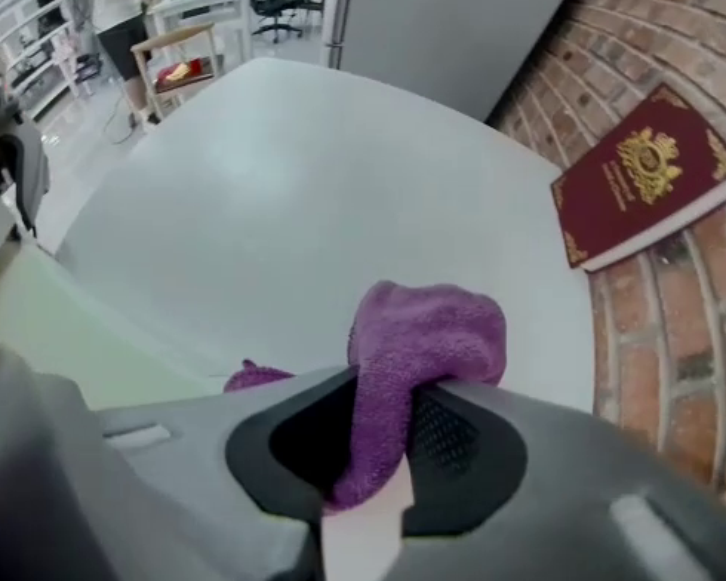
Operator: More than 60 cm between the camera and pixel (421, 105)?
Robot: No
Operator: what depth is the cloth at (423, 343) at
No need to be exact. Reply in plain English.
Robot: The depth is 10 cm.
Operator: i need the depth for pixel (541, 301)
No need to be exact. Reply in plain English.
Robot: The camera is 19 cm from pixel (541, 301).
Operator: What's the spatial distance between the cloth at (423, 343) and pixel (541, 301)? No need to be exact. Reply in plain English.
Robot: Roughly 19 cm in a straight line.
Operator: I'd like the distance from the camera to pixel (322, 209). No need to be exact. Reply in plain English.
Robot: I'd estimate 19 cm.
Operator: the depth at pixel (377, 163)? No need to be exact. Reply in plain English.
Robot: 21 cm from the camera.
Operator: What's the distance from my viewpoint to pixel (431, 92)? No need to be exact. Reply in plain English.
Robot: I'd say 48 cm.
